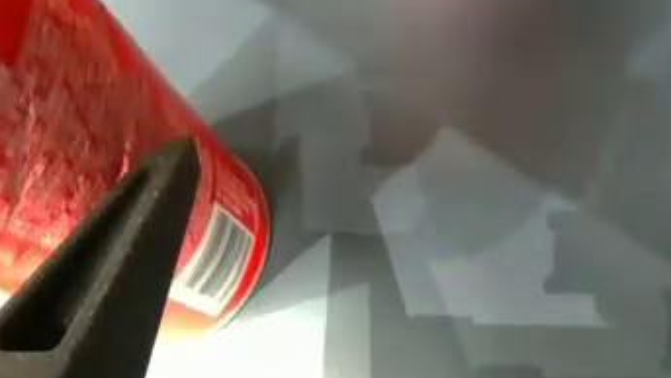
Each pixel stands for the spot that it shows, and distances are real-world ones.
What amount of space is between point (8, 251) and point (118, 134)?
3.2 cm

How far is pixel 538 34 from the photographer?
9.43 inches

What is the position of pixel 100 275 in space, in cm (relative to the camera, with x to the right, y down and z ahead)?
(-3.2, 1.2, 9.1)

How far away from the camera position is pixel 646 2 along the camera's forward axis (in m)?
0.237

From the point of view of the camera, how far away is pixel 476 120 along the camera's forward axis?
23.0cm

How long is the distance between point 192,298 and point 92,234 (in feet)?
0.316

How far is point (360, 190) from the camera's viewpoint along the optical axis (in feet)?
0.745

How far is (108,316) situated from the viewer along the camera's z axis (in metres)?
0.089

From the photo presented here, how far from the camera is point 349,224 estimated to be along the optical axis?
0.223 metres

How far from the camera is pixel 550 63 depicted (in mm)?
234

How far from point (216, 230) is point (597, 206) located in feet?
0.409

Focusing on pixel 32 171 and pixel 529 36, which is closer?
pixel 32 171

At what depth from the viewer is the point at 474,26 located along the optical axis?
24.6 cm

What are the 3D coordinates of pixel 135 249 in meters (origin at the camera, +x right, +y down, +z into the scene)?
(-0.029, 0.009, 0.097)

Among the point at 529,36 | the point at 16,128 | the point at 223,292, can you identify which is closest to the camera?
the point at 16,128

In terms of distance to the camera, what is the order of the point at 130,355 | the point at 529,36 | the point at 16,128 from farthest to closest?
the point at 529,36
the point at 16,128
the point at 130,355

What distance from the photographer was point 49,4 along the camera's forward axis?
0.124 meters

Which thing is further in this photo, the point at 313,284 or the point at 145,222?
the point at 313,284

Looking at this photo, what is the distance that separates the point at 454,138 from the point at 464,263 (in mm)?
47

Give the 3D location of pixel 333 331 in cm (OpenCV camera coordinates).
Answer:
(0.0, 4.6, 21.0)

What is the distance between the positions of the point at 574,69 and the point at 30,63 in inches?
7.19

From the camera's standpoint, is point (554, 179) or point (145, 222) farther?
point (554, 179)

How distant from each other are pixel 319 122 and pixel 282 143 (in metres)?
0.016
